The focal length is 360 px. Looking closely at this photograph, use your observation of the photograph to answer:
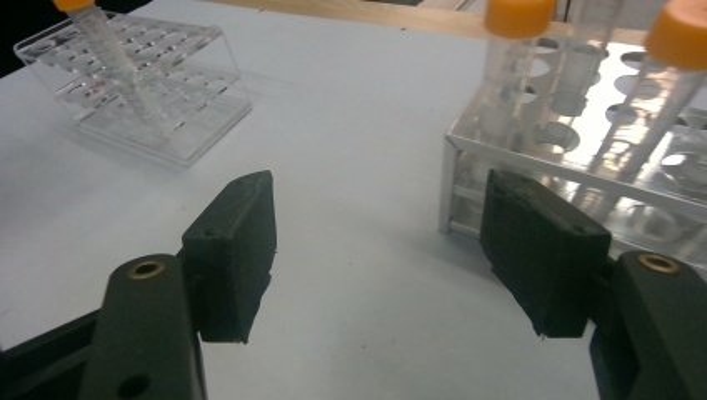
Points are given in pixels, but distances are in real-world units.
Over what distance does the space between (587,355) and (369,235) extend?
0.120 m

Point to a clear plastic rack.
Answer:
(179,79)

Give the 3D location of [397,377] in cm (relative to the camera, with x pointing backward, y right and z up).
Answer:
(-16.3, 2.1, -8.0)

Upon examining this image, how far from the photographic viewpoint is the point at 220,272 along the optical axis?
7.4cm

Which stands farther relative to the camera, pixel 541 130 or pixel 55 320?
pixel 55 320

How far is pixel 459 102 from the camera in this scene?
0.288 metres

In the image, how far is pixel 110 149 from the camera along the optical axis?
30.5 cm

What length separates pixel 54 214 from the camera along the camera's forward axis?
26.0 centimetres

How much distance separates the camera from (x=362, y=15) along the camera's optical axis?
45.9cm

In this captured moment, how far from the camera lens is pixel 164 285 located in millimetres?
66

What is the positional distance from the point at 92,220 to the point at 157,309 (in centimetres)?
24.3

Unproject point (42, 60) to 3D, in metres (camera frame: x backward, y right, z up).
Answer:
(-0.274, -0.236, 0.107)

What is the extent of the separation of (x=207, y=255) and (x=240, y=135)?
9.41 inches

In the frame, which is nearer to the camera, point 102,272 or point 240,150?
point 102,272

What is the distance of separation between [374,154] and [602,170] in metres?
0.150

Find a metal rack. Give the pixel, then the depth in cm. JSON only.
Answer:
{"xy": [534, 162], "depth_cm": 14.3}

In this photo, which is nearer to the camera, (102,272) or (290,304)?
(290,304)

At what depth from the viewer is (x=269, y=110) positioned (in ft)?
1.028

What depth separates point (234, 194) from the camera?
0.091 m
